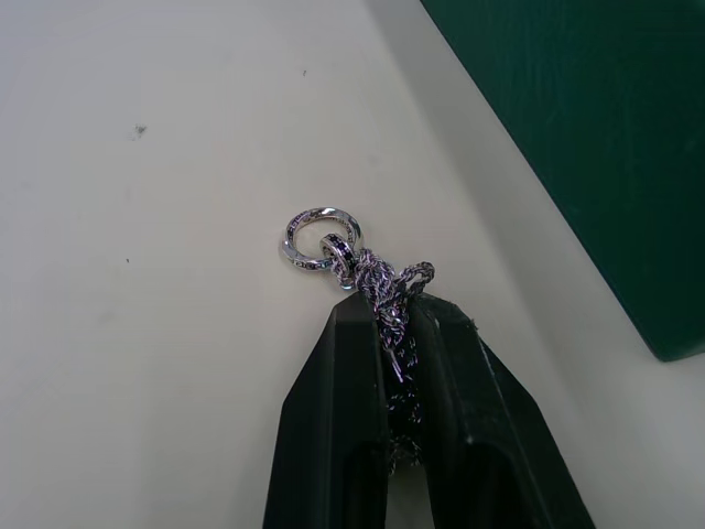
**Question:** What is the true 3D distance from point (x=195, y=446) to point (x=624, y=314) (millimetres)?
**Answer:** About 102 mm apart.

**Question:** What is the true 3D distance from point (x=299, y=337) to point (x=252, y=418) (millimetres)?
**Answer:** About 21 mm apart.

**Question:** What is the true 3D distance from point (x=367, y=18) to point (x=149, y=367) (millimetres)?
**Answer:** About 152 mm apart.

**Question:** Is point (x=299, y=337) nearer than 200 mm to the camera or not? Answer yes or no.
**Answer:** Yes.

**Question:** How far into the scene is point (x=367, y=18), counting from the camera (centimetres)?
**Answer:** Point (x=367, y=18) sits about 17.2 cm away.

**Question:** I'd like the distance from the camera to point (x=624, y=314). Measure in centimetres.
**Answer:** Roughly 10.2 cm.

